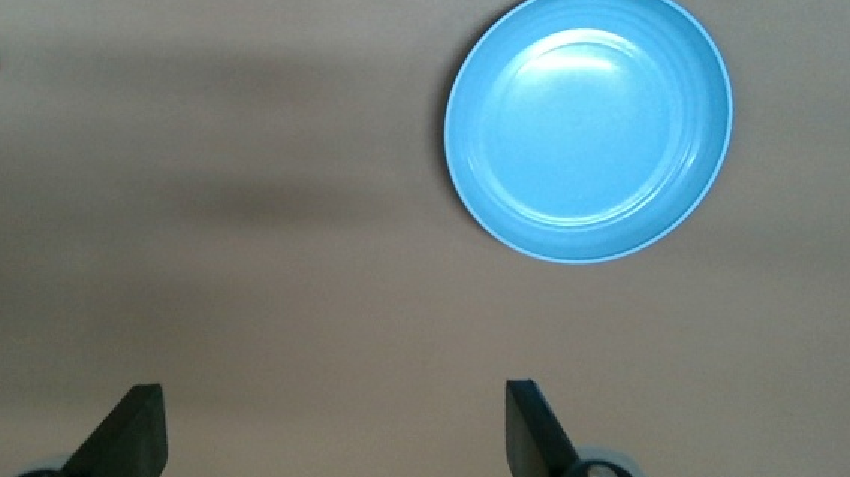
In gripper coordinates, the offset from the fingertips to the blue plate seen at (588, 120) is 7 inches to the right, 3 inches up and 10 inches forward.
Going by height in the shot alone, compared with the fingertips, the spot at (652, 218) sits higher.
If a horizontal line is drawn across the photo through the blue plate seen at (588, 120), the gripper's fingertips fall below it.
